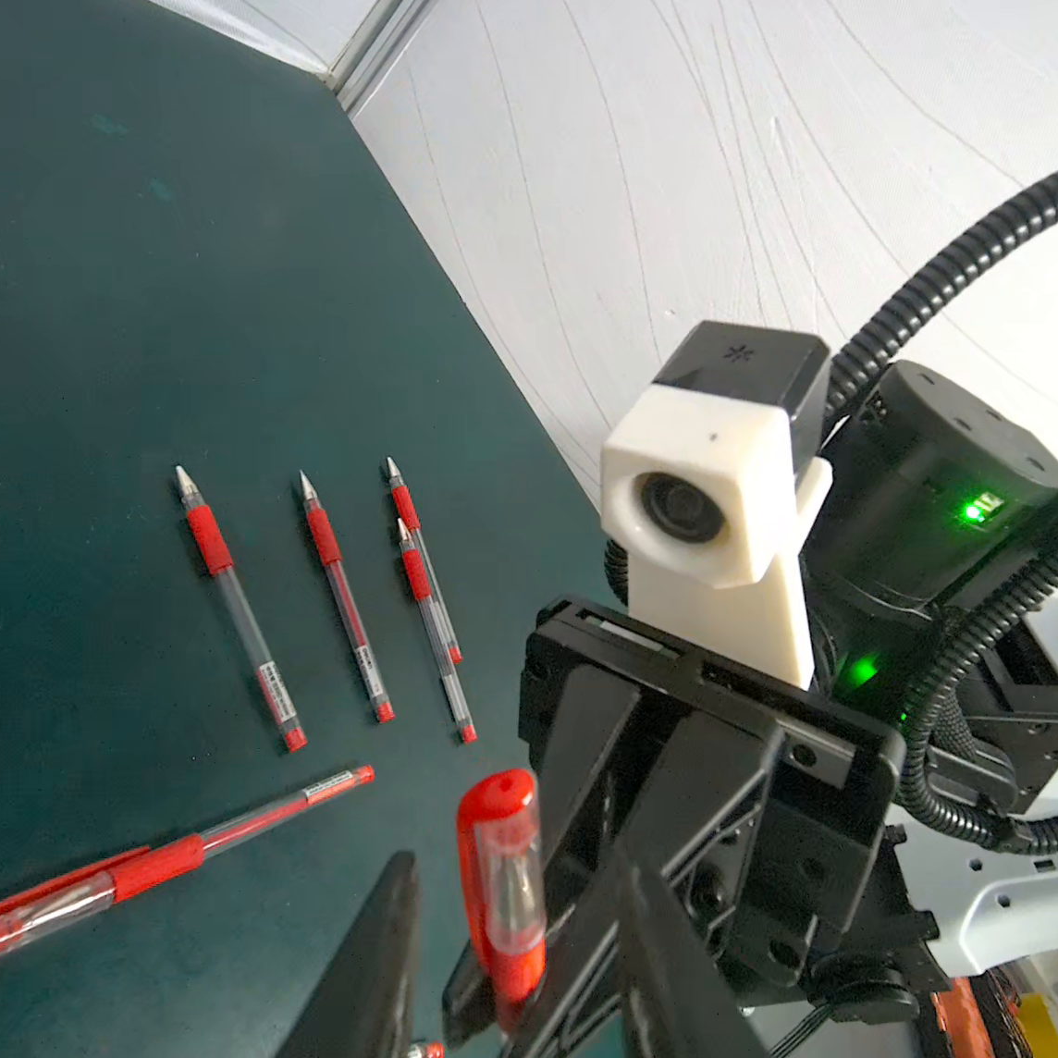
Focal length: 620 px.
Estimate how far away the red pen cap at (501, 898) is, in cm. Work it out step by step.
Physical size: about 1.1 cm
Edge pixels: (465, 901), (542, 895)
Apparent size = sqrt((542 - 465)^2 + (901 - 895)^2) = 77 px
Depth = focal length * physical size / apparent size = 620 * 1.1 / 77 = 8.9 cm
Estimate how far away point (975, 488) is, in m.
0.135
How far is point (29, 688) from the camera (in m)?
0.214
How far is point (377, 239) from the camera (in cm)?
55.5
